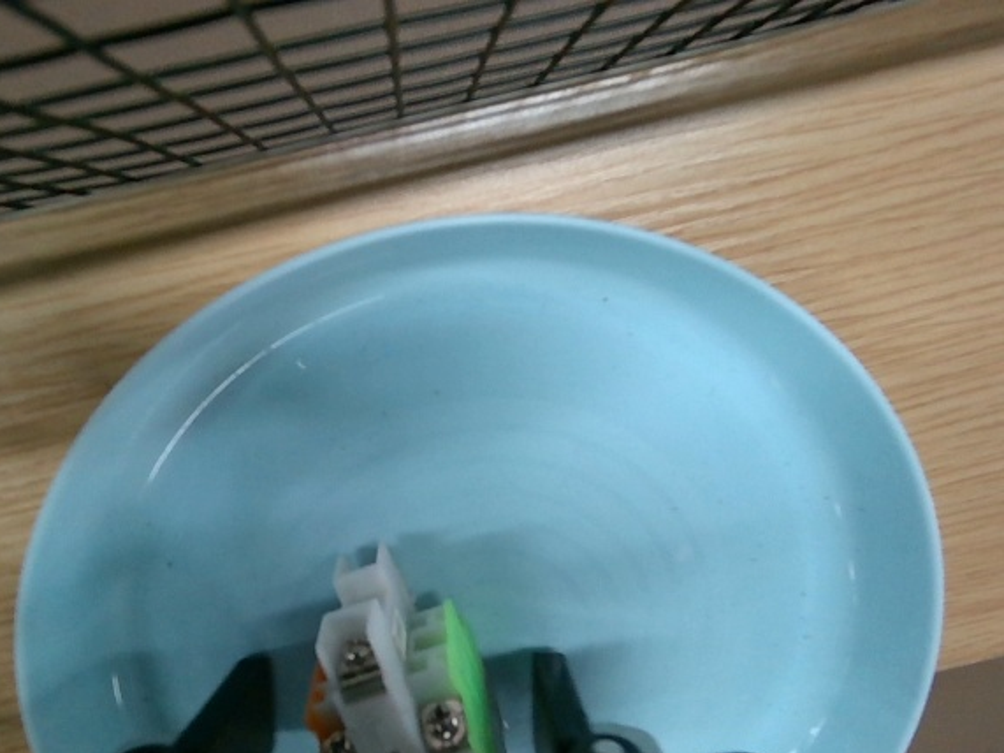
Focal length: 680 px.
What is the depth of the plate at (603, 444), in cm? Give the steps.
True size ≈ 17.6 cm
Opposite edges: (31, 540), (933, 513)
Size in the image = √((933 - 31)² + (540 - 513)²) = 902 px
Distance = focal length × true size / size in the image = 680 × 17.6 / 902 = 13.3 cm
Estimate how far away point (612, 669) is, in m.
0.161
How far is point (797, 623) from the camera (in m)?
0.159
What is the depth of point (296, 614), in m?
0.150
